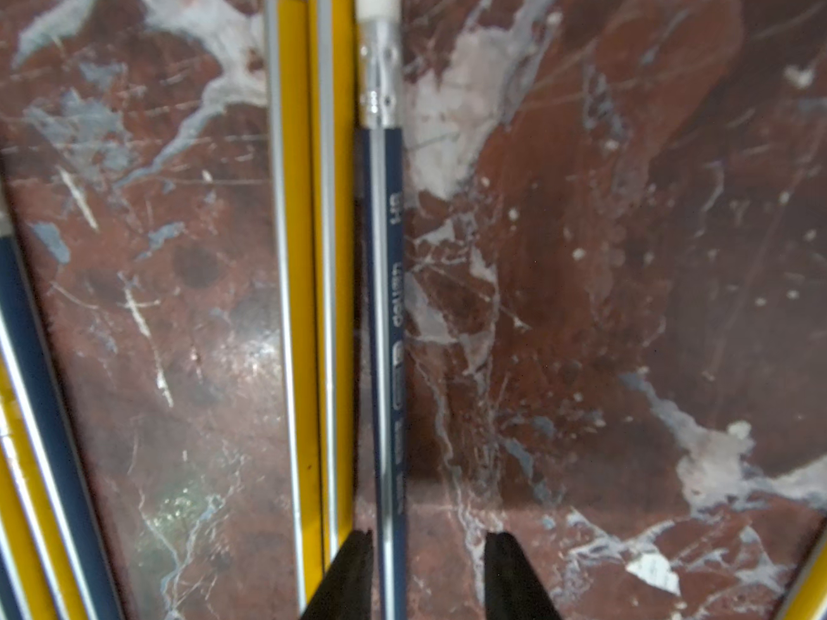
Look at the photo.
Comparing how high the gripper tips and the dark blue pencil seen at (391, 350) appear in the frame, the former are lower.
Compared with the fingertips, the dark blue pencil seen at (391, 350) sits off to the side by 8 mm left.
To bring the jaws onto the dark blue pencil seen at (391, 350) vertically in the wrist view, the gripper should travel 42 mm up.
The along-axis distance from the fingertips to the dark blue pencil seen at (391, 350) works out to 10 mm.
